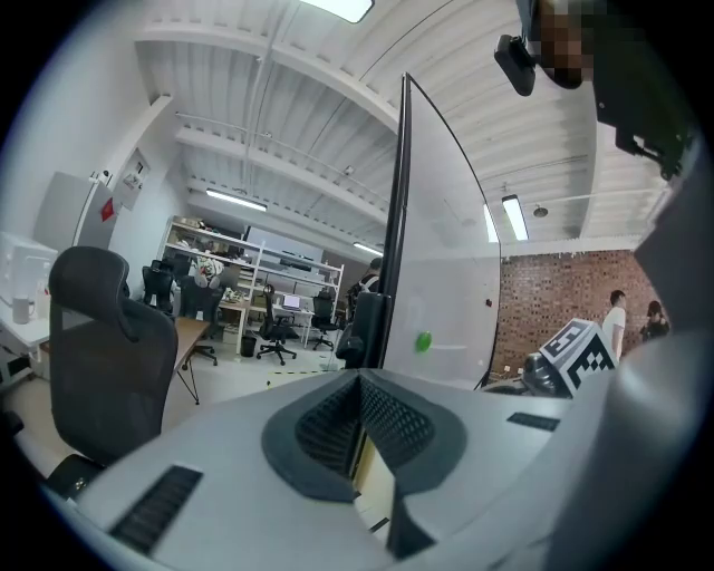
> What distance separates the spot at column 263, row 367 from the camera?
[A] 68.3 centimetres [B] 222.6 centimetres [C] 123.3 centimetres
B
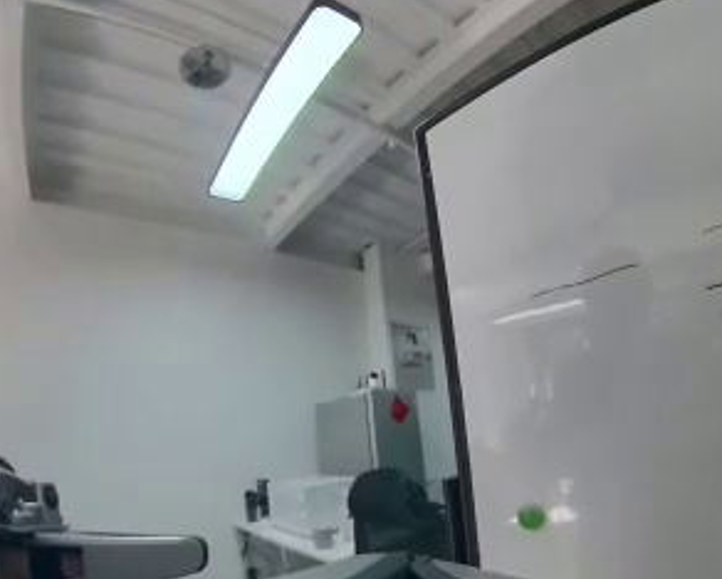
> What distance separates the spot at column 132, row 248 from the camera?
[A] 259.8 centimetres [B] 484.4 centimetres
A
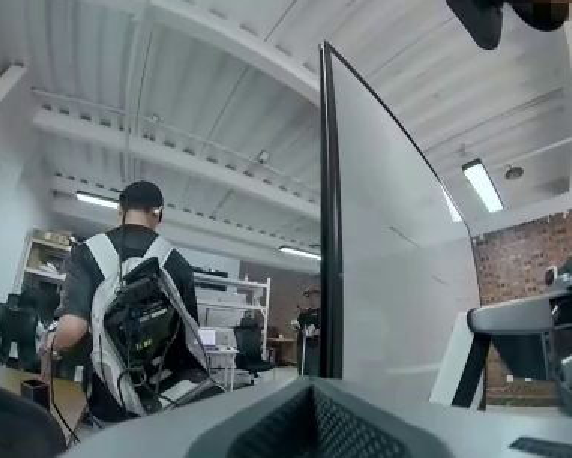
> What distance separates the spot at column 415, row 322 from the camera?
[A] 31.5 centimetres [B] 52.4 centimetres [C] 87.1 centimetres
A
